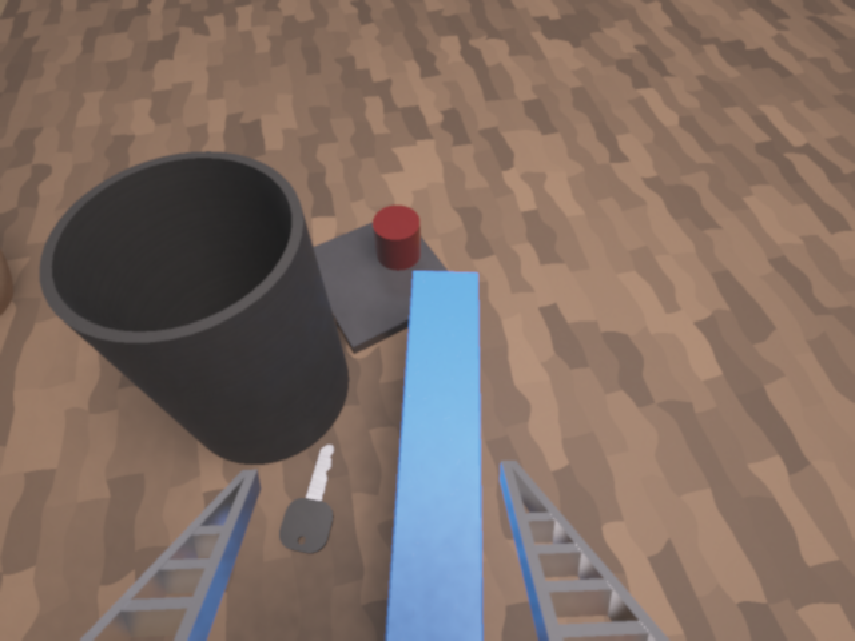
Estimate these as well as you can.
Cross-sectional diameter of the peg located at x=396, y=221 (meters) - 0.031 m
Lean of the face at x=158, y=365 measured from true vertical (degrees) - 0°
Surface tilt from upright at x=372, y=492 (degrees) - 90°
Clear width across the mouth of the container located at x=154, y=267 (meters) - 0.089 m
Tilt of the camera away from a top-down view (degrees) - 33°
